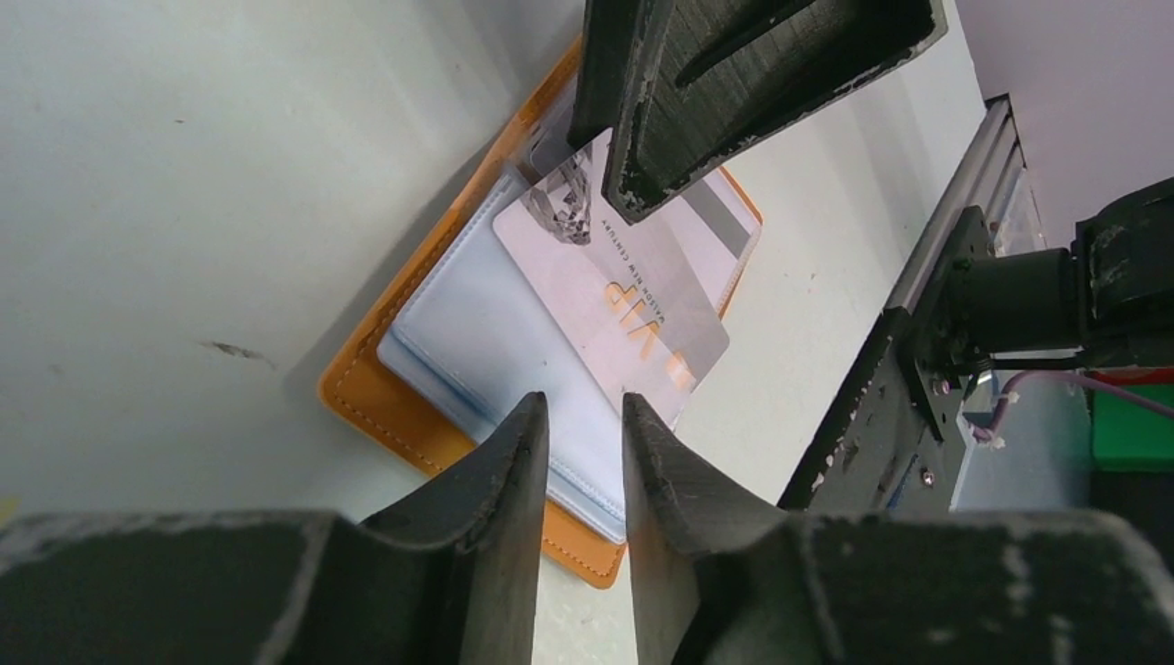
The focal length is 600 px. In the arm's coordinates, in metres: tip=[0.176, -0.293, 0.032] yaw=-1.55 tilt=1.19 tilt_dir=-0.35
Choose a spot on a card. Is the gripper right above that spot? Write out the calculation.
Card: at (609, 273)
Where the gripper would land: (522, 409)
Offset right in the image ~ 0.023 m
Offset up in the image ~ 0.041 m
Image right, in the arm's axes = (cos(yaw), sin(yaw)) = (cos(-1.55), sin(-1.55)) = (0.021, -1.000)
Image up, in the arm's axes = (-sin(yaw), cos(yaw)) = (1.000, 0.021)
Move = offset right * image right + offset up * image up = 0.023 * (0.021, -1.000) + 0.041 * (1.000, 0.021) = (0.041, -0.022) m
Target = tip + move = (0.176, -0.293) + (0.041, -0.022) = (0.217, -0.315) m
Length of the move = sqrt(0.041**2 + (-0.022)**2) = 0.047 m
Lined up (within 0.02 m)? 0.047 >= 0.02, so no
